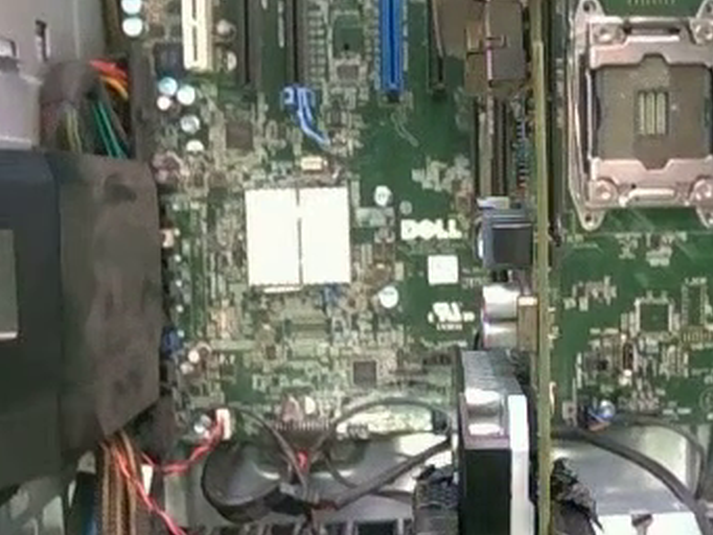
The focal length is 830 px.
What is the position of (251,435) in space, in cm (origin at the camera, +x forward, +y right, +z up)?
(37.8, -4.6, -7.5)

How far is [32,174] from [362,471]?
0.652 ft

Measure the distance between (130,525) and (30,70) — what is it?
0.542 ft

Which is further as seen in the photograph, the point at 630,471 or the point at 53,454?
the point at 630,471

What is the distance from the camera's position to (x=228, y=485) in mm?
378

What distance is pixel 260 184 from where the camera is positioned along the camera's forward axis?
368mm

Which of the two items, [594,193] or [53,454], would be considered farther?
[594,193]

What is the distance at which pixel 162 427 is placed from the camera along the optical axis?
14.28 inches

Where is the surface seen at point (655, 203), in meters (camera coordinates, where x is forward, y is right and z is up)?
(0.356, 0.134, 0.029)

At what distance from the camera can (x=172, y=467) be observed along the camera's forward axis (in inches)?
13.75

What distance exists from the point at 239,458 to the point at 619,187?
0.210m

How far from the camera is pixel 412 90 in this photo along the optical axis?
0.361 meters

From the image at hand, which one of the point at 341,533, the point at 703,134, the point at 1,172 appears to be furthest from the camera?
the point at 703,134

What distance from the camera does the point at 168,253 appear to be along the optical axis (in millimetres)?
373

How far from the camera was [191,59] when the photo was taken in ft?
1.153

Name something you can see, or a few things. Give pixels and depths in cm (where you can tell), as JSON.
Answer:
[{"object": "gpu", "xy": [511, 268]}, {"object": "motherboard", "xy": [316, 124], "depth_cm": 36.4}]

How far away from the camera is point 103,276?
29.1 centimetres

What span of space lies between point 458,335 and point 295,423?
0.083 m
